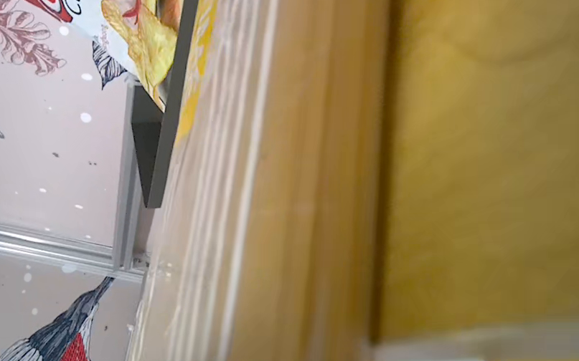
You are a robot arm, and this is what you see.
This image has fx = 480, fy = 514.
Query: Which of the two, the spot at (171, 87) or the spot at (105, 358), is further from the camera?
Result: The spot at (105, 358).
Query: What is the depth value of the spot at (76, 120)?
Result: 63.7 centimeters.
Query: Camera-wise, the spot at (54, 27) or the spot at (24, 284), which is closer?
Result: The spot at (54, 27).
Query: What distance is the spot at (16, 92) from the camera at?
Result: 60.2 centimeters.
Query: How far away from the viewer does the spot at (34, 337) sit?
Result: 77.6 centimeters.
Query: How much is the distance from the spot at (24, 284) to the spot at (105, 358)?
Result: 19.2 centimeters.
Query: Can you estimate how far the spot at (171, 87) is from the spot at (34, 337)?
Result: 62.5 centimeters.
